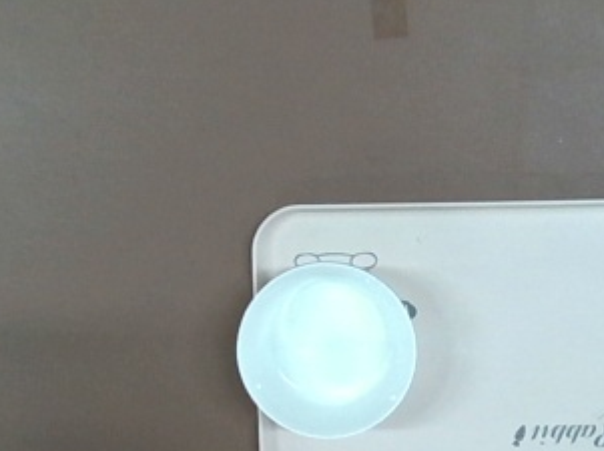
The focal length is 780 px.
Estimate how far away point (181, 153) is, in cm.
55.3
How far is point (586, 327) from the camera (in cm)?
56.1
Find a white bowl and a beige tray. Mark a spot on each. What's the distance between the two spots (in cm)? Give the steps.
White bowl: at (326, 353), depth ≈ 55.5 cm
Beige tray: at (576, 349), depth ≈ 56.4 cm
Offset in the image plane ≈ 18.2 cm
Depth offset = 56.4 - 55.5 = 0.9 cm
Straight-line distance = sqrt(offset in the image plane^2 + depth offset^2) = sqrt(18.2^2 + 0.9^2) = 18.2 cm
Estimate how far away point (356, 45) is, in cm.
53.7
